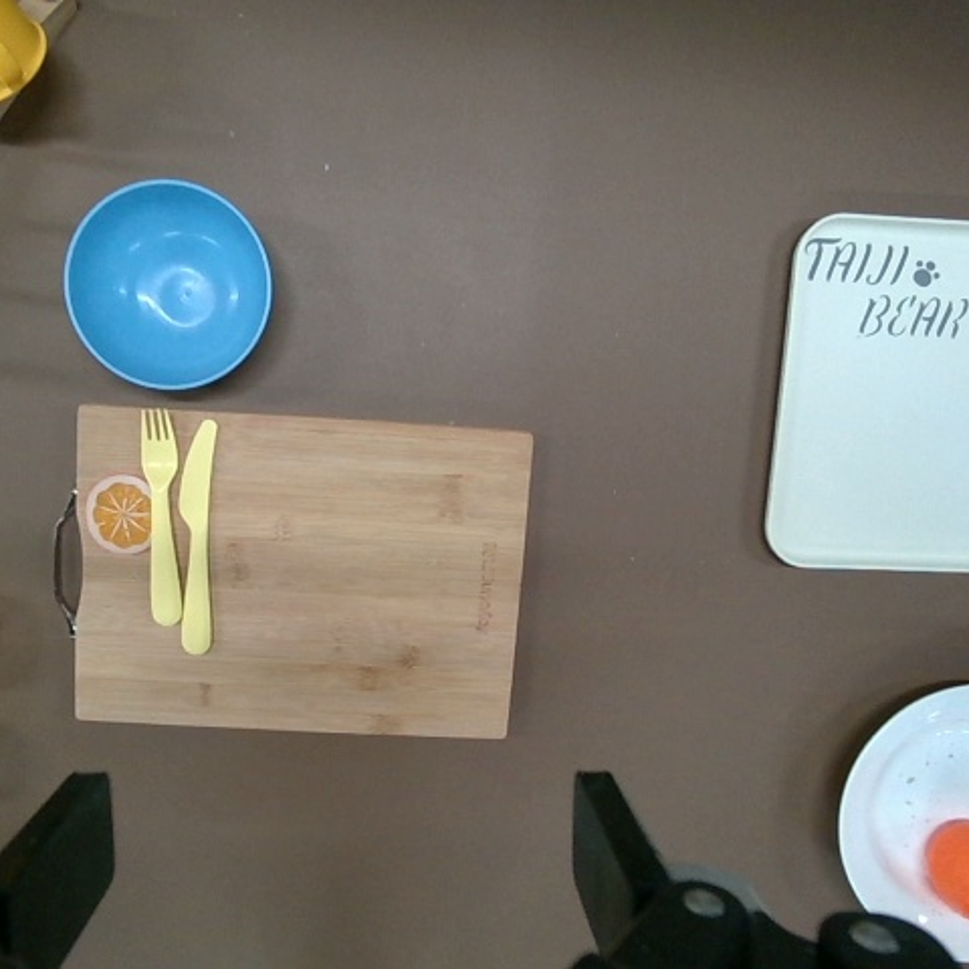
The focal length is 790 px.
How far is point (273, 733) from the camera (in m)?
0.610
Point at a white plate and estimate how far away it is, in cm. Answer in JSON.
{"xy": [949, 758], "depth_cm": 63.9}
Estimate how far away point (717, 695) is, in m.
0.626
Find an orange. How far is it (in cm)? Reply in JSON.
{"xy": [116, 513], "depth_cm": 56.8}
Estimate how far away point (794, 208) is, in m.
0.579
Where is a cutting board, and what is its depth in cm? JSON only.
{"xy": [368, 540], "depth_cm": 58.1}
